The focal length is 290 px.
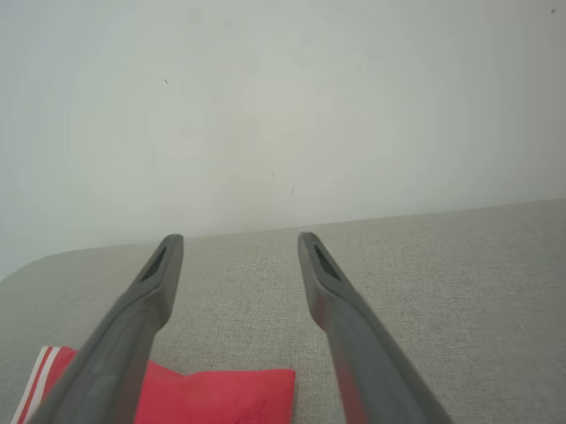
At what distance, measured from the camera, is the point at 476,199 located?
0.530 metres

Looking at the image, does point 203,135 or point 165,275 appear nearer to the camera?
point 165,275

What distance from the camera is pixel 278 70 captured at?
496 mm

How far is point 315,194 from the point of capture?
573 mm

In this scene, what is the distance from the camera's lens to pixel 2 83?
574 mm

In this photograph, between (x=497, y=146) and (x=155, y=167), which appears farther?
(x=155, y=167)

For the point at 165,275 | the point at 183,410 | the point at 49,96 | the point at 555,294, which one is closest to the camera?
the point at 165,275

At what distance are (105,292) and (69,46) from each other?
48.8cm

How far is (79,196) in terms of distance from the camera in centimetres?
66.3

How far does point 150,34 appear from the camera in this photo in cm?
50.2

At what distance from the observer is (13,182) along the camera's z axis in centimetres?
67.8

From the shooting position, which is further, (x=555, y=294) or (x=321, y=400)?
(x=555, y=294)

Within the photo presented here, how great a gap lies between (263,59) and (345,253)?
35.0 centimetres

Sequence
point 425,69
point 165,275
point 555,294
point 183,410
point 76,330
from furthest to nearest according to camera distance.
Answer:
point 425,69 → point 76,330 → point 555,294 → point 183,410 → point 165,275

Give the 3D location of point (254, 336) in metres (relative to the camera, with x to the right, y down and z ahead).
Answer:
(-0.026, 0.111, 0.250)

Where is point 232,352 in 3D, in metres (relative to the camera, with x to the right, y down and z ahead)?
(-0.043, 0.121, 0.238)

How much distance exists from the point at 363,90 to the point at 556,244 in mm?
327

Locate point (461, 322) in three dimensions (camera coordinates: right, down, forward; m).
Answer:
(0.135, 0.084, 0.228)

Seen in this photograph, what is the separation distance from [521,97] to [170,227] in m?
0.671

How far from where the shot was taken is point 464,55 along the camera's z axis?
45.4 centimetres

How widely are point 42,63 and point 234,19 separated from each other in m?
0.416

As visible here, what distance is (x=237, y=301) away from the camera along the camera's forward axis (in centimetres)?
29.5

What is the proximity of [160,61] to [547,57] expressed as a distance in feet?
1.950
